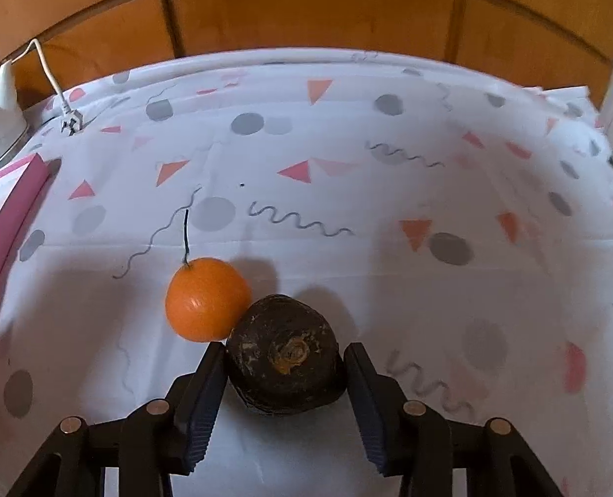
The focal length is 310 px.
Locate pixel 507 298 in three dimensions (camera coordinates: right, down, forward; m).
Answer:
(0.124, 0.028, 0.155)

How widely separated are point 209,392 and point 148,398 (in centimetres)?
5.7

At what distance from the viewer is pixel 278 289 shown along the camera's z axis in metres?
0.16

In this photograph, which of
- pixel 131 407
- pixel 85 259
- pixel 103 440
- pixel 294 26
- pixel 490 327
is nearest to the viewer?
pixel 103 440

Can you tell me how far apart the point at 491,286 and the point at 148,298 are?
20.2cm

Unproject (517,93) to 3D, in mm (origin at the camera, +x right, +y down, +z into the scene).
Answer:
(323, -240, 334)

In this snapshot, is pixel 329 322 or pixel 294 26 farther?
pixel 294 26

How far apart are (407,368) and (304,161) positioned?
168mm

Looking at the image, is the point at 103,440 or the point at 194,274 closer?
the point at 103,440

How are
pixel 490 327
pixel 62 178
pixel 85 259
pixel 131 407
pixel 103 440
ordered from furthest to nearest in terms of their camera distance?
1. pixel 62 178
2. pixel 85 259
3. pixel 490 327
4. pixel 131 407
5. pixel 103 440

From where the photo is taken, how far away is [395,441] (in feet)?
0.21

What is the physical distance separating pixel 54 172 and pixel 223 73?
9.37 inches

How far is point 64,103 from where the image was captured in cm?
26.4

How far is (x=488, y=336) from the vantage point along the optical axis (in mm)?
141

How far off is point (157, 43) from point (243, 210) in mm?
345

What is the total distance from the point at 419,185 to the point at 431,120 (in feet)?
0.35

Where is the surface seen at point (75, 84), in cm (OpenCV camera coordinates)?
(-37.1, -28.3, 33.9)

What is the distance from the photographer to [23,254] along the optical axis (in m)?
0.16

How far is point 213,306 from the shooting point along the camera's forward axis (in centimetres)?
12.2

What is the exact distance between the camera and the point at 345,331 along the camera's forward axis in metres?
0.14

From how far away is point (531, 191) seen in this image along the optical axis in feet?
0.73

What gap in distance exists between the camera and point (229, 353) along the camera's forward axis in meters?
0.11

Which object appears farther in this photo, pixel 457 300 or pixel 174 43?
pixel 174 43
